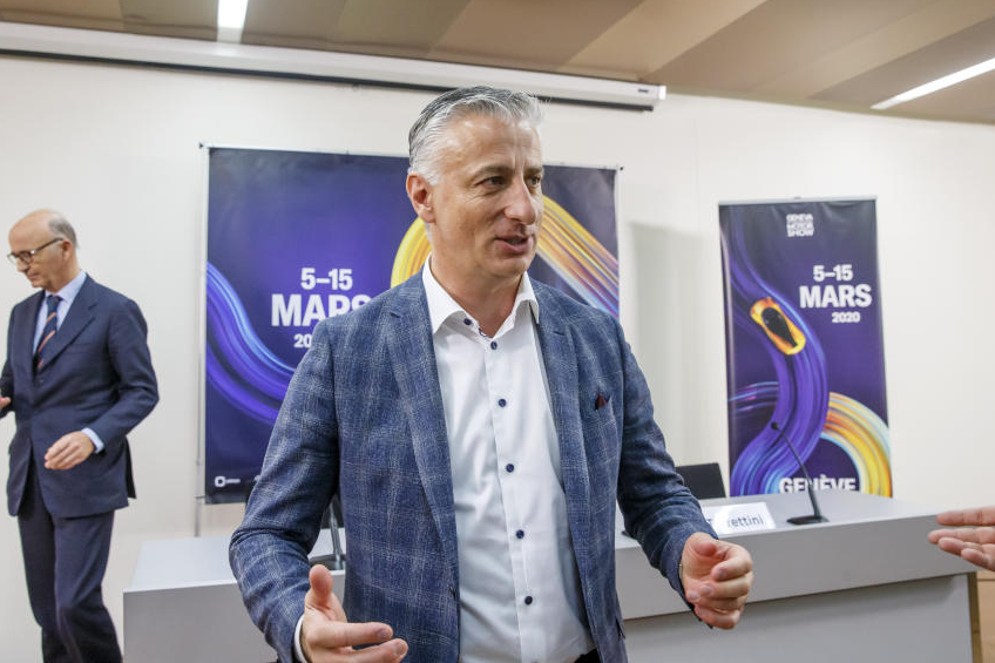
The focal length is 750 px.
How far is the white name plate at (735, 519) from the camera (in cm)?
225.2
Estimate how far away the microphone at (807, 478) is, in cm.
237.5
